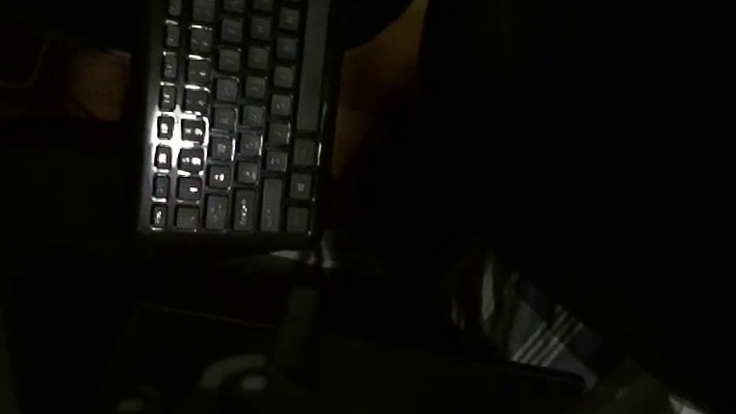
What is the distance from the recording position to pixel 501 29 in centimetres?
49.2

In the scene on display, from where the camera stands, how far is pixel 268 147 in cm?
47.5

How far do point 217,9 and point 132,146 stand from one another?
0.103 m

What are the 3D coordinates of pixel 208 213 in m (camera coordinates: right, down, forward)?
(-0.105, 0.004, 0.457)

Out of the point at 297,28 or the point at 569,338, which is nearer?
the point at 297,28

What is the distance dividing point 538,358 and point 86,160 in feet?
1.926

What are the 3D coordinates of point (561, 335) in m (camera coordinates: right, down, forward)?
(0.230, 0.154, 0.816)

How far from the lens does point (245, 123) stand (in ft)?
1.514

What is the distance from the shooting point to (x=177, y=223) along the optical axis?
44.9cm

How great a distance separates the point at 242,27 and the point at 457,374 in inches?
15.74

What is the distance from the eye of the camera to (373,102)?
1.204 m

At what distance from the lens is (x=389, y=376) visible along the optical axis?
0.661m

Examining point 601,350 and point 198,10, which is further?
point 601,350

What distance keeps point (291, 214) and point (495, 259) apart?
1.509ft

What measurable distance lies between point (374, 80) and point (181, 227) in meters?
0.777

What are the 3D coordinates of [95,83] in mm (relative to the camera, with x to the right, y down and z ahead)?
(-437, -198, 1120)

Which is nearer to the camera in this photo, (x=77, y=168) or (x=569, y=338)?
(x=77, y=168)

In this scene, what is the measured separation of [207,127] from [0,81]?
2.556 feet

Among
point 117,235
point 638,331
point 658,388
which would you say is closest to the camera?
point 638,331

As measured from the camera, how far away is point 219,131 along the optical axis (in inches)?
17.93

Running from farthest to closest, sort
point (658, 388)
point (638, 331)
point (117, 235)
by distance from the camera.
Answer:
point (658, 388) > point (117, 235) > point (638, 331)

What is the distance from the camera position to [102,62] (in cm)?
111.2

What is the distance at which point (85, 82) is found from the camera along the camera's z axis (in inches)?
43.85
